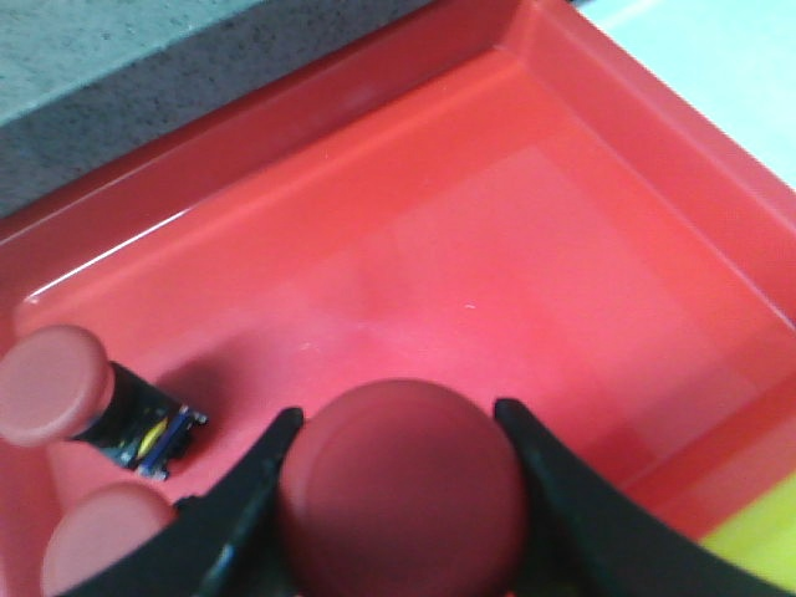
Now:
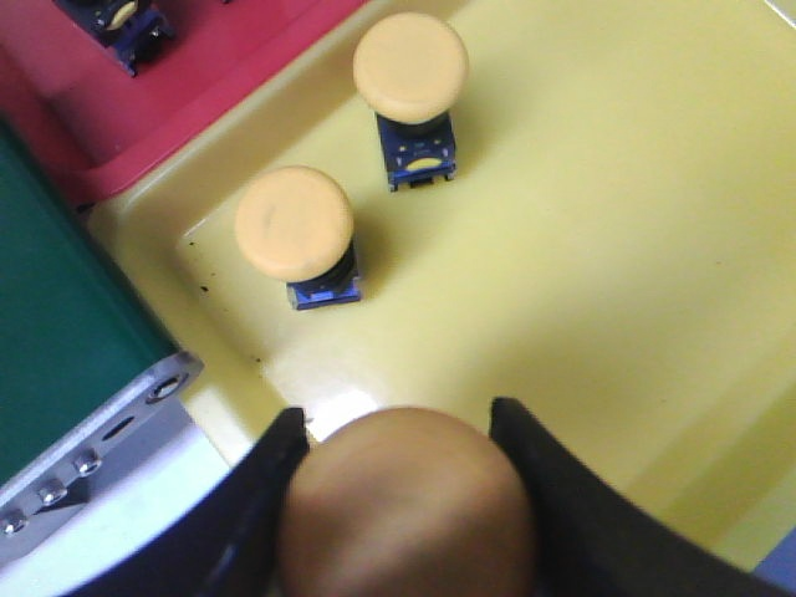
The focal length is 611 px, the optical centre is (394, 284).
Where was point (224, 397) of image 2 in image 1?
out of view
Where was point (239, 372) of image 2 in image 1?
out of view
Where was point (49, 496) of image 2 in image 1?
out of view
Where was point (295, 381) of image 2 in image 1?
out of view
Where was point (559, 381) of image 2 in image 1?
out of view
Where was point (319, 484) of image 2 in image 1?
moved
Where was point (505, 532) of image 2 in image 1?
on the gripper
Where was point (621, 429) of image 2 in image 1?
out of view
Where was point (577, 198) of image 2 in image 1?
out of view
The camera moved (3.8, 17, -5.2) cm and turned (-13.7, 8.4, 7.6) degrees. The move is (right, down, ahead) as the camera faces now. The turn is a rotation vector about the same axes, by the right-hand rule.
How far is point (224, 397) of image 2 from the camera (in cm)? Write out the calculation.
Match in image 1: out of view, so can't triangulate
Depth ~ 23.2 cm
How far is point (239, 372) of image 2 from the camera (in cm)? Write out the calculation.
Match in image 1: out of view, so can't triangulate
Depth ~ 25.0 cm
